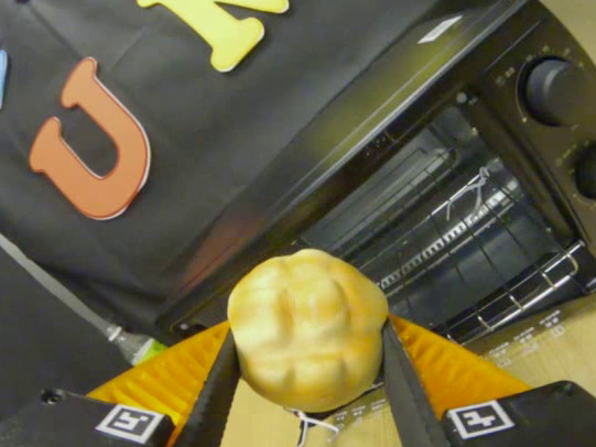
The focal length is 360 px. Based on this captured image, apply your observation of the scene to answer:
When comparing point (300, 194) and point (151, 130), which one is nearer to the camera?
point (300, 194)

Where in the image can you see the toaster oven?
[477,154]

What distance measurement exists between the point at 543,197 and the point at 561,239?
4.3cm

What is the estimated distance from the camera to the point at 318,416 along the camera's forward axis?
0.28m

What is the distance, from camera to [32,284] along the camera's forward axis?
0.69 m

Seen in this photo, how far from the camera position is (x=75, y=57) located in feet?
1.94

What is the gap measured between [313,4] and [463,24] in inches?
17.12

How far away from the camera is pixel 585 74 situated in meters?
0.12

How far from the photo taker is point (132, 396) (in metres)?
0.08

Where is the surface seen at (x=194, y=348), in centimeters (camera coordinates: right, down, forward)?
(-3.7, 5.2, 11.9)

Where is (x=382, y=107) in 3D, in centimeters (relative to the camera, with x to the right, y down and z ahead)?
(4.1, -6.3, 16.1)

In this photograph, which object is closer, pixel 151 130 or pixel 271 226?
pixel 271 226

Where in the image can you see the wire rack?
(477, 231)

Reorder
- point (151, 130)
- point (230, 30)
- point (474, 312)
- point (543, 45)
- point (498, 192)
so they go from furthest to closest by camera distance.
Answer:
point (151, 130) → point (230, 30) → point (498, 192) → point (474, 312) → point (543, 45)

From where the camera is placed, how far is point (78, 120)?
2.085ft

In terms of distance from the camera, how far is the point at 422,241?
0.33m

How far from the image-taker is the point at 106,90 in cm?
60.5

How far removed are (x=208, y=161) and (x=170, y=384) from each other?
0.56m

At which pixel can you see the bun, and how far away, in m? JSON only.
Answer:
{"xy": [310, 328], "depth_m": 0.124}

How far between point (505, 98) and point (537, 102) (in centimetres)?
1.7
